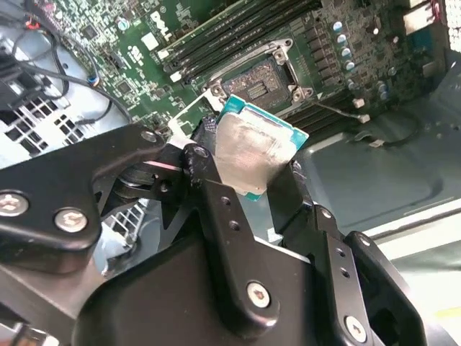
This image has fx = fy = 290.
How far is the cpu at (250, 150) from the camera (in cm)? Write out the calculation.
Real size ≈ 3.9 cm
Opposite edges: (216, 131), (281, 167)
Size in pixels = √((281 − 216)² + (167 − 131)²) = 74 px
Depth = focal length × real size ÷ size in pixels = 290 × 3.9 ÷ 74 = 15.3 cm
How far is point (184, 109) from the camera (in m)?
0.31
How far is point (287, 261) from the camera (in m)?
0.09
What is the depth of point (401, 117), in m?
0.29
